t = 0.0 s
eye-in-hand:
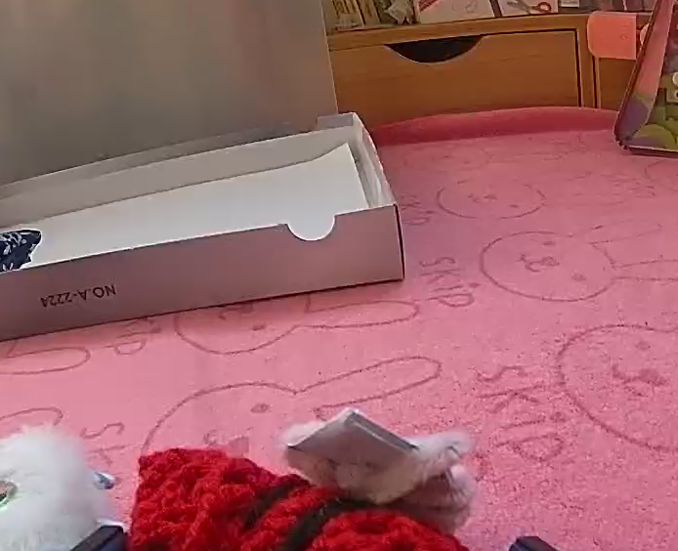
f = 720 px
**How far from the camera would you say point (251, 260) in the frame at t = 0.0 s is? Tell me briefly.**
About 0.312 m from the camera.

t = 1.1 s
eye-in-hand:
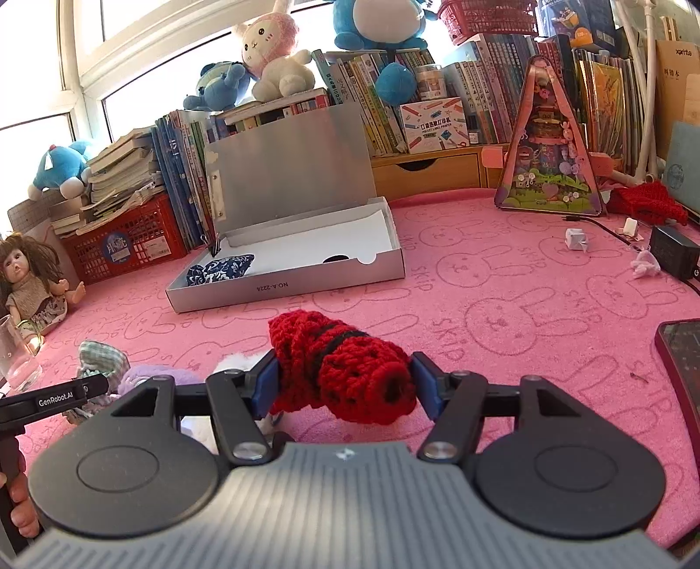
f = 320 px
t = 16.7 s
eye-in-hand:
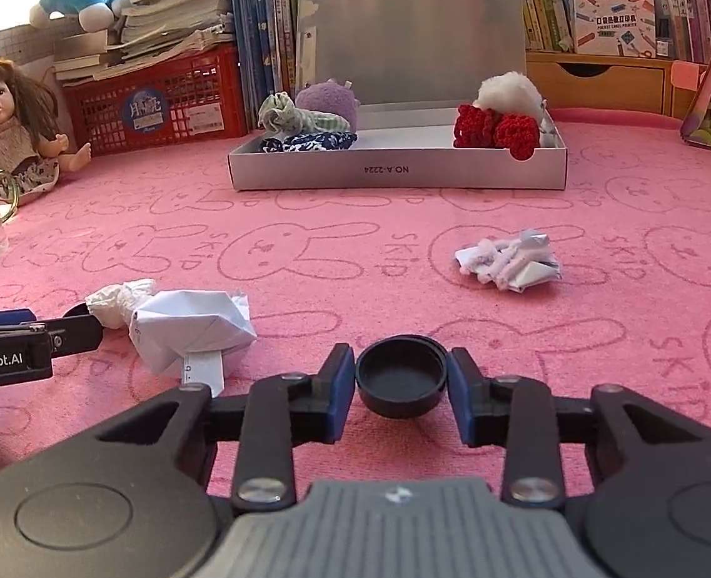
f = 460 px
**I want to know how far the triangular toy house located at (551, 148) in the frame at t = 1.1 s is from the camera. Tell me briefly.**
Roughly 0.390 m from the viewpoint.

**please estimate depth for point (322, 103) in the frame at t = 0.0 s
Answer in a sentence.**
It's roughly 0.525 m from the lens.

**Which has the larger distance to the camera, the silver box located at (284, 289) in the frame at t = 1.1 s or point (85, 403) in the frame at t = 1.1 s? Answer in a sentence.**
The silver box located at (284, 289) in the frame at t = 1.1 s is the farther one.

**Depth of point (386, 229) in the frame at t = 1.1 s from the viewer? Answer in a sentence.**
Its depth is about 0.474 m.

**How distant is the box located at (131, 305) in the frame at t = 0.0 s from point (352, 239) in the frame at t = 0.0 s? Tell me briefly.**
About 0.102 m apart.

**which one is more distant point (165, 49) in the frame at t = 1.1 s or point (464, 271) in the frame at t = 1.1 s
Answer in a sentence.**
It's point (165, 49) in the frame at t = 1.1 s.

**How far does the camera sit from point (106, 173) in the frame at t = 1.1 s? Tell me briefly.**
Estimated at 0.540 m.

